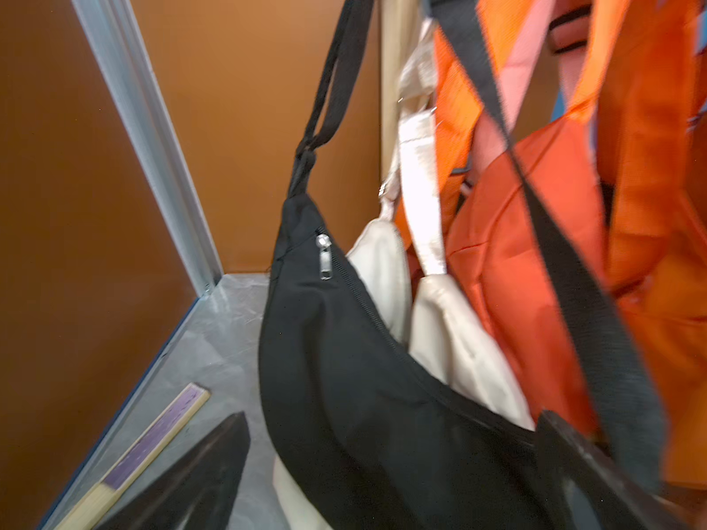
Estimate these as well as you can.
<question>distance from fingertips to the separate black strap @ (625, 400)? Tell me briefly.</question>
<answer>95 millimeters away.</answer>
